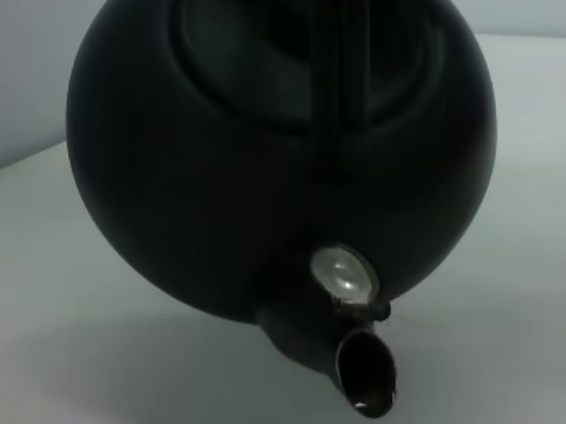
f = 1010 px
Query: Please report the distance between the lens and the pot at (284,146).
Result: about 23.5 cm
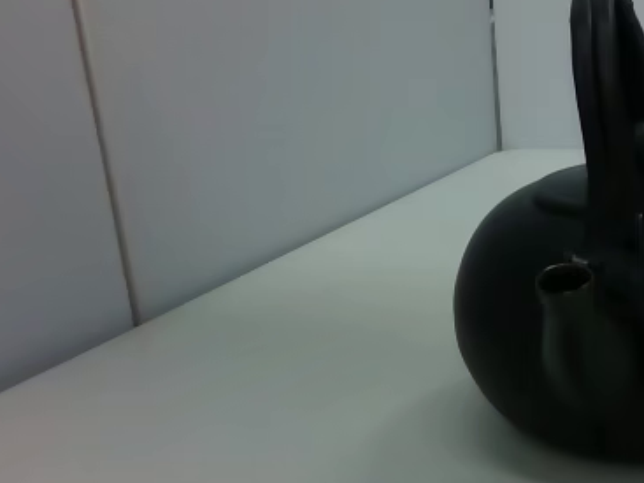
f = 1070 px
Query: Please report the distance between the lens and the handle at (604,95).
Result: about 32.9 cm
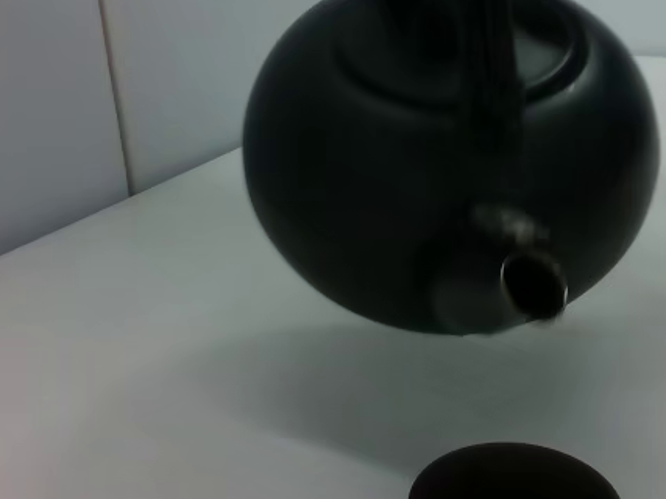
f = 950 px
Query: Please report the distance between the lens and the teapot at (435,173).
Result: about 22.2 cm
